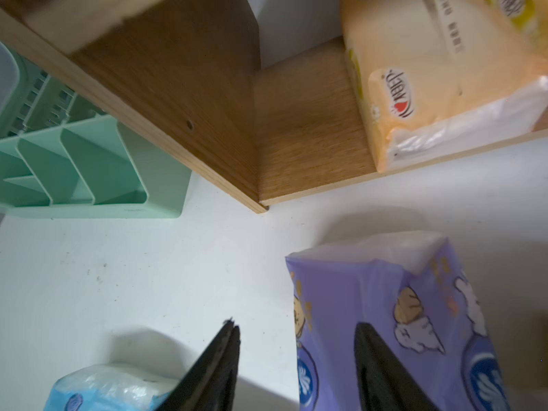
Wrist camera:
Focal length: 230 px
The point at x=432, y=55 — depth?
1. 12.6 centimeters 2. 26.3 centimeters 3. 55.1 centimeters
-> 1
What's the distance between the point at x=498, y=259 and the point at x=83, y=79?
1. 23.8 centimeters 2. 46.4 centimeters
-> 1
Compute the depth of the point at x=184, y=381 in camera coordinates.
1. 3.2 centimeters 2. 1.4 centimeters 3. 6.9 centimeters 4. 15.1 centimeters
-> 3
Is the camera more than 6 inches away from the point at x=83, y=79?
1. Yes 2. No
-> 2
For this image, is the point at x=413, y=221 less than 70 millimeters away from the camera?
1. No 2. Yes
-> 1
